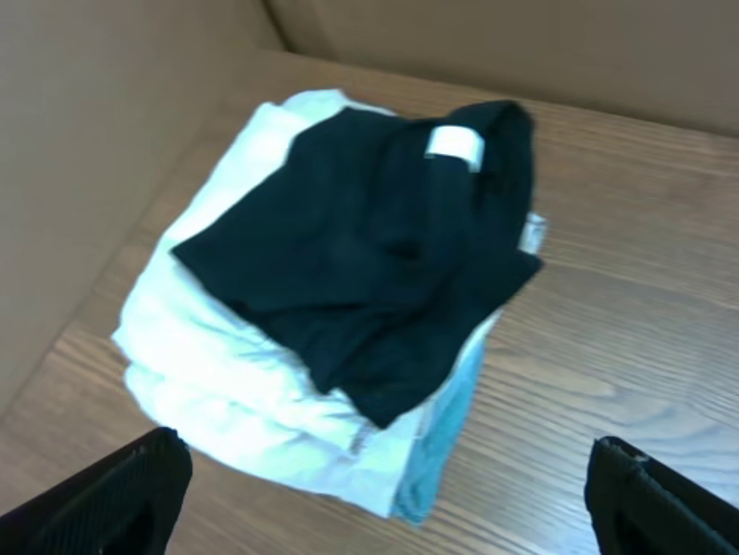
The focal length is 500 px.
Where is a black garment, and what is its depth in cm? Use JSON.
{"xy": [361, 256], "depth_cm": 26.4}
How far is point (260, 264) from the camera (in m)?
0.31
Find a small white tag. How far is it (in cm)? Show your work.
Location: (456, 141)
Opposite edges: (431, 137), (482, 153)
Apparent size = sqrt((482 - 431)^2 + (153 - 137)^2) = 53 px
Real size ≈ 3.4 cm
Depth = focal length * real size / apparent size = 500 * 3.4 / 53 = 32.1 cm
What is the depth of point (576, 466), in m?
0.35
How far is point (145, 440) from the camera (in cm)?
8.5
